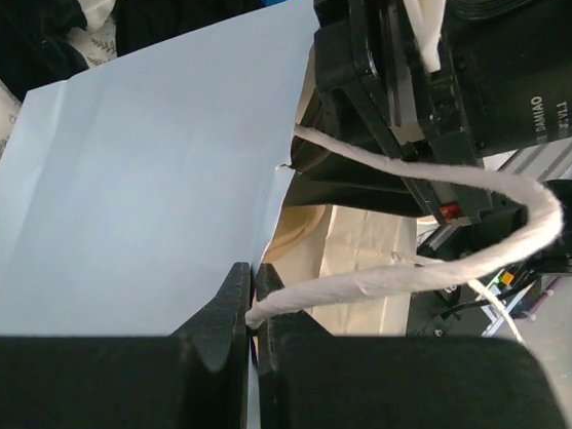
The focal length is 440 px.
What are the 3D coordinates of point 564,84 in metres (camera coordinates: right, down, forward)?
(0.080, -0.037, 0.130)

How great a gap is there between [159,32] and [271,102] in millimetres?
286

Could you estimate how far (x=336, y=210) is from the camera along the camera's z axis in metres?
0.258

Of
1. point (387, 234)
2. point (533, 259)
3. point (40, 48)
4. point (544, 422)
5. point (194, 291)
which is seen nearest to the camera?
point (544, 422)

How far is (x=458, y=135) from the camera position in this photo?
12.0cm

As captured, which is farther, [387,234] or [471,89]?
[387,234]

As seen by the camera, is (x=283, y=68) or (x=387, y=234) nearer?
(x=283, y=68)

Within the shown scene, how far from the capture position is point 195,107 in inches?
8.28

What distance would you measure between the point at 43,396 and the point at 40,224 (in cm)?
26.6

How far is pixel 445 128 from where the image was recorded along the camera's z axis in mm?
117

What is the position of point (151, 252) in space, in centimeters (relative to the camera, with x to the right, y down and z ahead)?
(-6.2, 1.8, 20.2)

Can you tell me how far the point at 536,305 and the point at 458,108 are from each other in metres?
0.528

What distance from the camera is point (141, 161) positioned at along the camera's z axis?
224 millimetres

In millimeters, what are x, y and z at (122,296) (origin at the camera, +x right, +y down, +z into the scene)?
(-77, 38, 204)

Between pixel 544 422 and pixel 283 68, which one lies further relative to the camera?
pixel 283 68

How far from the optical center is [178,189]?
0.663 feet

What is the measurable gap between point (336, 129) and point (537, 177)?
54.8 centimetres

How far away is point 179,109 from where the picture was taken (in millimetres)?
217

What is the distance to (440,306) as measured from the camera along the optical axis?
0.504 meters

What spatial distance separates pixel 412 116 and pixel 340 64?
0.080ft

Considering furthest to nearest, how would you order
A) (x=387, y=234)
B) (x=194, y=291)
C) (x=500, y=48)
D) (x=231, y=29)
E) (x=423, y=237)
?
1. (x=423, y=237)
2. (x=387, y=234)
3. (x=231, y=29)
4. (x=194, y=291)
5. (x=500, y=48)

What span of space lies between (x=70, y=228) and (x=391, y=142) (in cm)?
18.7

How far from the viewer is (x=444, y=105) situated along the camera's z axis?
113 millimetres
